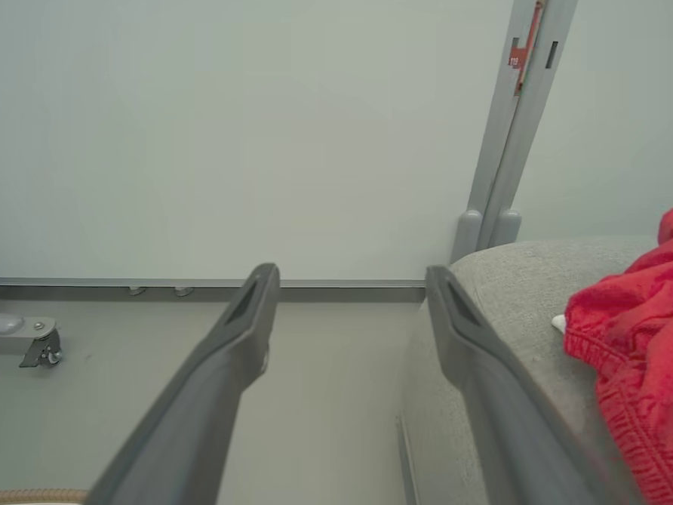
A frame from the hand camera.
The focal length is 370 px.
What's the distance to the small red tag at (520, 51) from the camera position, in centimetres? 49.4 centimetres.
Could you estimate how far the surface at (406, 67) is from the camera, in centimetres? 50.1 centimetres.
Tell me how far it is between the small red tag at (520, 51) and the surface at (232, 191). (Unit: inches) 18.6 inches.
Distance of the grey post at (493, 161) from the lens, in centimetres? 58.5 centimetres.
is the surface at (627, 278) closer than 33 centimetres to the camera Yes.
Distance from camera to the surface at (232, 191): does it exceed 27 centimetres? Yes.
